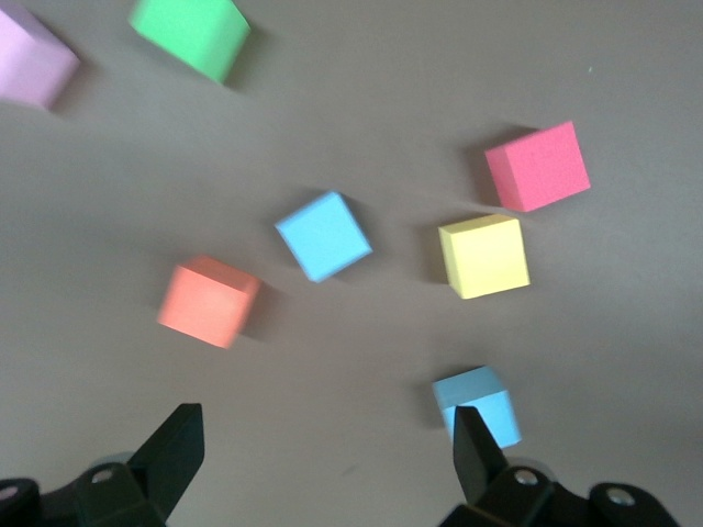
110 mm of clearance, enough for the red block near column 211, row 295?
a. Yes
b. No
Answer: a
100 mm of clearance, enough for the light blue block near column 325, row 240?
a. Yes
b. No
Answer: a
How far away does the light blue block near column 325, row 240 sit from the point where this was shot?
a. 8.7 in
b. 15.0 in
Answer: b
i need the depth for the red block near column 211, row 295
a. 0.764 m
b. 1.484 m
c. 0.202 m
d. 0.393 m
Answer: d
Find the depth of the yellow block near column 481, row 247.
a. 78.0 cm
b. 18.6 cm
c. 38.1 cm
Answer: c
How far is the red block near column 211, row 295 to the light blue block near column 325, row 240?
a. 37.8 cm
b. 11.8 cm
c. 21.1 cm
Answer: b
